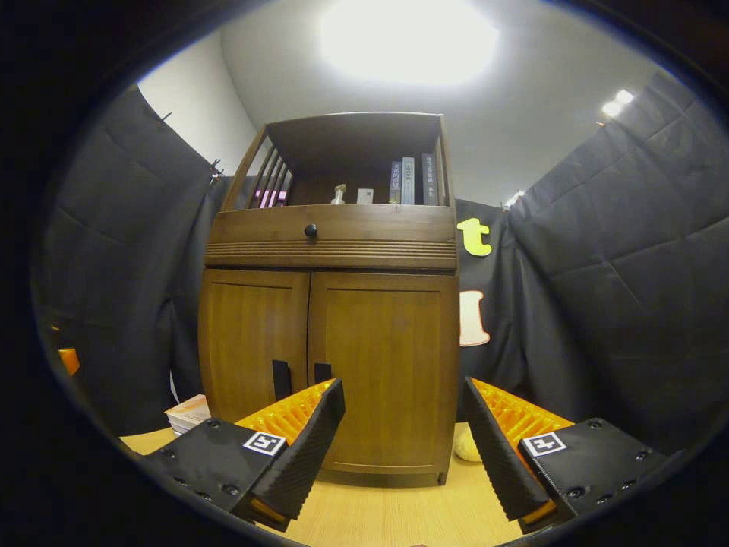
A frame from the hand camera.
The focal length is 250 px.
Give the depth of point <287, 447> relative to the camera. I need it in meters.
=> 0.07 meters.
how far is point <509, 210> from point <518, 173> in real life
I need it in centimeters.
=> 52 centimeters.
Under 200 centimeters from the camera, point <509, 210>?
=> Yes.
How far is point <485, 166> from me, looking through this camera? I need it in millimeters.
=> 1463 millimeters.
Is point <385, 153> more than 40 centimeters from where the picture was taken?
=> Yes.
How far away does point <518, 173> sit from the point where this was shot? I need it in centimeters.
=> 140 centimeters.
